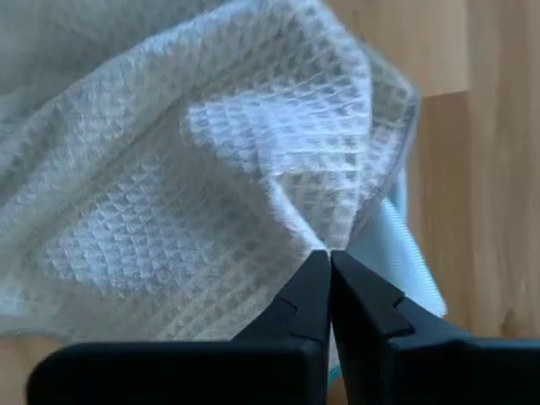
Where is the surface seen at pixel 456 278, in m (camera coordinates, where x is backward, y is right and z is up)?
(-0.235, 0.125, -0.051)

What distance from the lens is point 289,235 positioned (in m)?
0.14

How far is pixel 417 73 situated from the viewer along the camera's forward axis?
19.9 cm

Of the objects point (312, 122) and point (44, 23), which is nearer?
point (312, 122)

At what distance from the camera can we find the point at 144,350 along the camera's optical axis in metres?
0.04

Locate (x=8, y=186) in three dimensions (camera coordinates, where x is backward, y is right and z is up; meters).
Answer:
(-0.179, -0.122, 0.008)

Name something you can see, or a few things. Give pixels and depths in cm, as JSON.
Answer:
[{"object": "beige towel", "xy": [156, 192], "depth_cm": 17.5}]

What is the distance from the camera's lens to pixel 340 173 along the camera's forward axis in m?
0.15

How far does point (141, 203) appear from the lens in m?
0.17

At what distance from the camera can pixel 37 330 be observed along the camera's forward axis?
0.647 feet

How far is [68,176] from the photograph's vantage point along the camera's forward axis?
0.17 m

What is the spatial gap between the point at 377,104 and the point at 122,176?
12.8 cm

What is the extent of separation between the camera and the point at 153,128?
0.566 ft

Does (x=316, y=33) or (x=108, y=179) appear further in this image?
(x=108, y=179)

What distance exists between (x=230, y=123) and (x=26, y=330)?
6.06 inches

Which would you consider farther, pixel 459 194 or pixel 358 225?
pixel 459 194

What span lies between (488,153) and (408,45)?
82mm

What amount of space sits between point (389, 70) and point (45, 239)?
189 millimetres
